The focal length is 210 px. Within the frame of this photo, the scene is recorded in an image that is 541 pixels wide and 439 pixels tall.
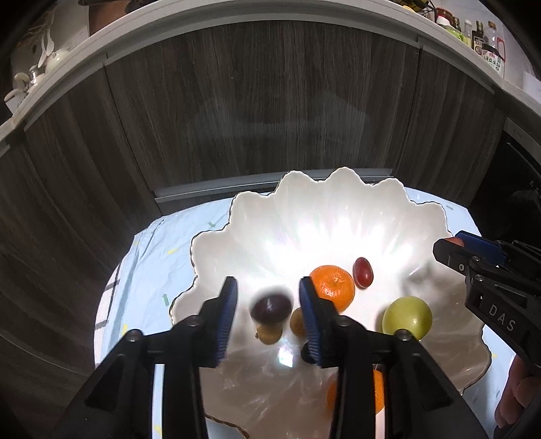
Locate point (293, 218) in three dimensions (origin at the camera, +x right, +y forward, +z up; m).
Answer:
(0.027, 0.217, 0.012)

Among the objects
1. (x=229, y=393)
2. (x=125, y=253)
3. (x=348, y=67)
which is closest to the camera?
(x=229, y=393)

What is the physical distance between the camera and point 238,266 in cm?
18.7

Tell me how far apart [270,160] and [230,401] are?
1.290 ft

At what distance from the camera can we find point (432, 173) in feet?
1.418

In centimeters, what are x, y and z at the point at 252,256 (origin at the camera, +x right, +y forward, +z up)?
(-1.5, 19.8, -2.5)

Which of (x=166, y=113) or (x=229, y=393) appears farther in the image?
(x=166, y=113)

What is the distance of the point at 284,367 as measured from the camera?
14.8 cm

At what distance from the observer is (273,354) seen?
0.156 metres

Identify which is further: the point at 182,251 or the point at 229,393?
the point at 182,251

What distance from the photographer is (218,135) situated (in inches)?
13.72

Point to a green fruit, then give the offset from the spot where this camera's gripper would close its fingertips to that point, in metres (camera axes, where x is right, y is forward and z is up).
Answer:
(407, 317), offset (0.110, -0.005, -0.035)

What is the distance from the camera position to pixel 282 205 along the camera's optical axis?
0.214m

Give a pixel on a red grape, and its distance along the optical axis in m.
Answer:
[362,272], 0.187 m

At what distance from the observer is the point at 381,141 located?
0.372 m

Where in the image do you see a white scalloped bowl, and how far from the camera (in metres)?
(338,216), 0.224 metres

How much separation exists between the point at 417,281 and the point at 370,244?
73 millimetres

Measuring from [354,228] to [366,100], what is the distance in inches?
10.64

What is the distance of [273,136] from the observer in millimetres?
360

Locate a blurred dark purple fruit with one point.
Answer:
(271, 306)

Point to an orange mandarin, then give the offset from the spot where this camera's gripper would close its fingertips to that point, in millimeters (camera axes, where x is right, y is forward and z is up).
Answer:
(333, 287), offset (54, 30, -13)

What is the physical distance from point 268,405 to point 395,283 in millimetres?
176
